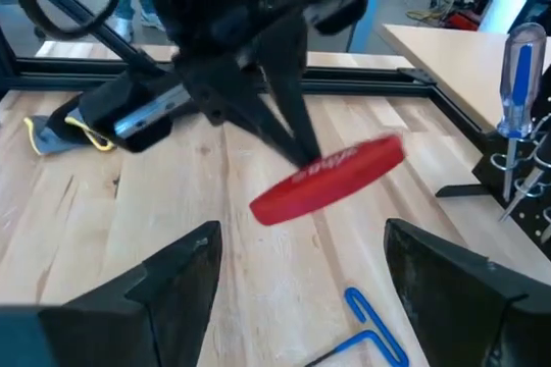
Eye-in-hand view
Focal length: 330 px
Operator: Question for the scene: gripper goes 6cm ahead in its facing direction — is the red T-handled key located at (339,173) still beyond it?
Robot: no
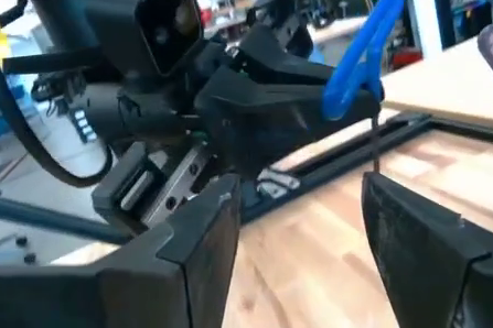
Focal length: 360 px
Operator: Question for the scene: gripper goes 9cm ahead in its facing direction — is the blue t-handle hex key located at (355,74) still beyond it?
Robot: no
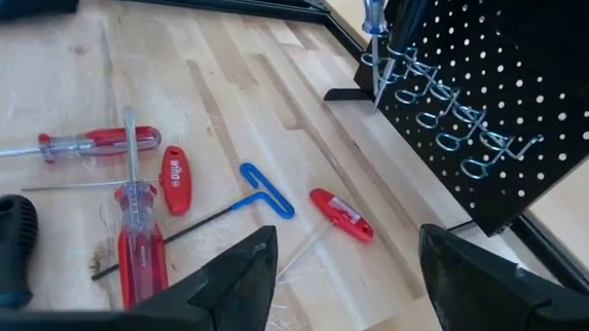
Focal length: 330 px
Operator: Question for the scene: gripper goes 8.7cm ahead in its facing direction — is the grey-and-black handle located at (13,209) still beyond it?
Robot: yes
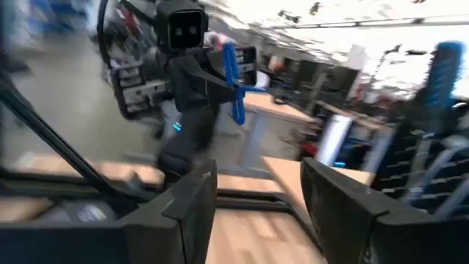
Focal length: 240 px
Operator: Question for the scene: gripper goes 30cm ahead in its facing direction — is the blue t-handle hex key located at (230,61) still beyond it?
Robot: no
